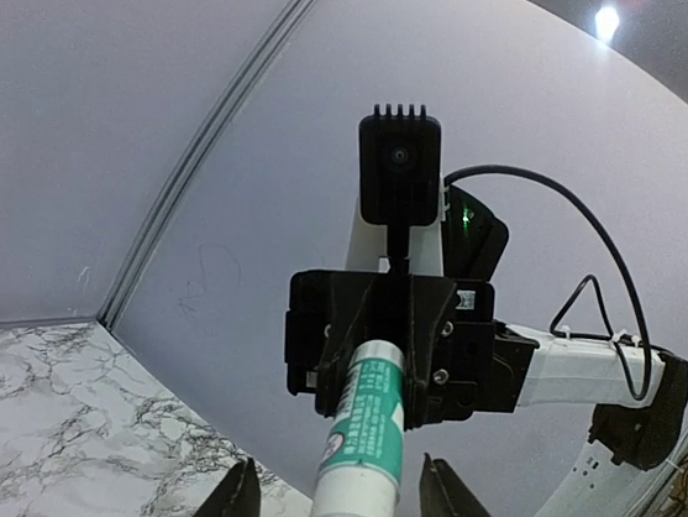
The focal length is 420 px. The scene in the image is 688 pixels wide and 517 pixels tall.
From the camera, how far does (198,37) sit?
569 millimetres

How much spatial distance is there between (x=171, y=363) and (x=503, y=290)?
0.590 metres

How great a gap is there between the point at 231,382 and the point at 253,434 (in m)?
0.099

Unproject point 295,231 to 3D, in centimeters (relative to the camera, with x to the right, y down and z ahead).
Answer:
(-7.9, -4.4, 68.1)

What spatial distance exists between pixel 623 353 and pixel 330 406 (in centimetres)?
31.4

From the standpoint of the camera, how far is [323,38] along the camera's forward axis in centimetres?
70.0

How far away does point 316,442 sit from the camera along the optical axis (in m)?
0.646

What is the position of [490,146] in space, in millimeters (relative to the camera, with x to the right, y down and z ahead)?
(236, -180, 628)

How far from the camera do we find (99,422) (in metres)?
0.450

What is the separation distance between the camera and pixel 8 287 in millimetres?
474

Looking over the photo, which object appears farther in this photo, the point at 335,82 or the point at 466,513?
the point at 335,82

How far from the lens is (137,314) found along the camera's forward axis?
73.1 cm

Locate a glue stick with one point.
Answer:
[360,448]

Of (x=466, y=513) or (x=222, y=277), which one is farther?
(x=222, y=277)

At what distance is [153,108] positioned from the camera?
58.0cm

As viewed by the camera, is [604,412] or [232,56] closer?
[604,412]

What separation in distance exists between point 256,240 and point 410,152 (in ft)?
1.780

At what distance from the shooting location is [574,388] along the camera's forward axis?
11.42 inches
